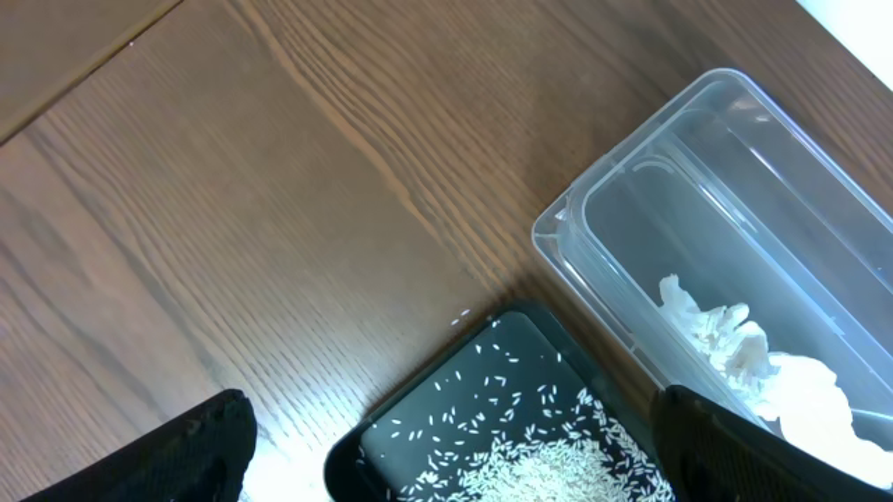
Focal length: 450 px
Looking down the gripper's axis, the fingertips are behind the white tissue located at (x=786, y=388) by 15.8 cm.
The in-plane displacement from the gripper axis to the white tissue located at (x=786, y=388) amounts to 22.4 cm to the right and 14.0 cm down.
